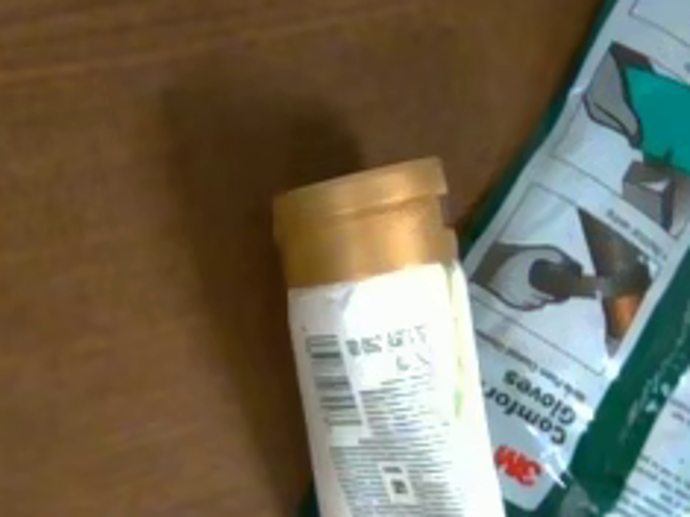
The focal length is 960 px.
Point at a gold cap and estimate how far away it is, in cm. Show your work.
Position in the image: (362, 227)
Opposite edges: (277, 243), (441, 208)
Span in pixels = √((441 − 277)² + (243 − 208)²) = 168 px
True span ≈ 4.3 cm
Distance = focal length × true span ÷ span in pixels = 960 × 4.3 ÷ 168 = 24.6 cm
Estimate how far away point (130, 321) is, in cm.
28.1
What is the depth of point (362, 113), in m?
0.29
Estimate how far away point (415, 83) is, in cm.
28.7
